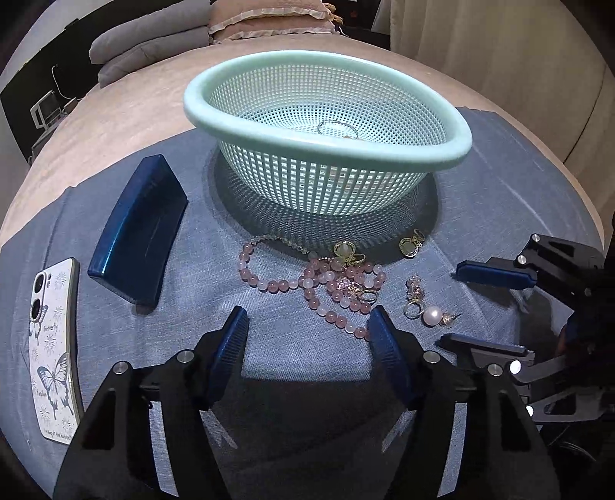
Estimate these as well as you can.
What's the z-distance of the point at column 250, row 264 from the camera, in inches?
5.7in.
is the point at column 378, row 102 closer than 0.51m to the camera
Yep.
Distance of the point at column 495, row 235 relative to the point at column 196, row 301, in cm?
25.2cm.
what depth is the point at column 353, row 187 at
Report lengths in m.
0.116m.
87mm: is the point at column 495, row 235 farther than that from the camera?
Yep.
